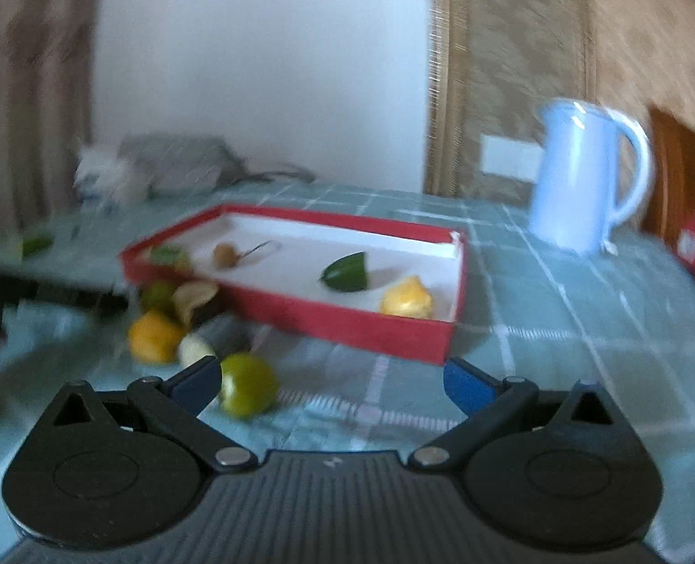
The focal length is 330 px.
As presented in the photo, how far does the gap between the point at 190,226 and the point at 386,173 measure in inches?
23.56

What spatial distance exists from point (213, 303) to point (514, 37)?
0.829 metres

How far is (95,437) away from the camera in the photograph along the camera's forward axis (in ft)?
0.163

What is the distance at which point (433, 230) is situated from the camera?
0.371 m

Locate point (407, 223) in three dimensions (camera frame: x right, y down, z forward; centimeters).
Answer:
(6.9, -6.6, 37.8)

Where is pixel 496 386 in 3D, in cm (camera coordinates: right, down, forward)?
(4.5, 3.1, 9.2)

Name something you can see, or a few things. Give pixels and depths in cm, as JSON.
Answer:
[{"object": "green tomato", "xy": [248, 385], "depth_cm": 16.2}]

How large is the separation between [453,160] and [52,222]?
888 mm

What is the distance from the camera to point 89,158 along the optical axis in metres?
0.513

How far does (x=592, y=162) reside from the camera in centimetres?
39.3

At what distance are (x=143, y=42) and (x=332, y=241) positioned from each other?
1104 mm

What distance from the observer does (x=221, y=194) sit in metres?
0.627

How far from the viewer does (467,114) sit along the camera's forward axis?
671 mm

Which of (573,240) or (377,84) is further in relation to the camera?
(377,84)

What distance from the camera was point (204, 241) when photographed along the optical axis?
1.296ft

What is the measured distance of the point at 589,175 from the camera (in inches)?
15.80

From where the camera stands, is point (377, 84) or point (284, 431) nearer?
point (284, 431)

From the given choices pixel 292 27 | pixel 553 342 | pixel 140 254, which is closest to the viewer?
pixel 553 342
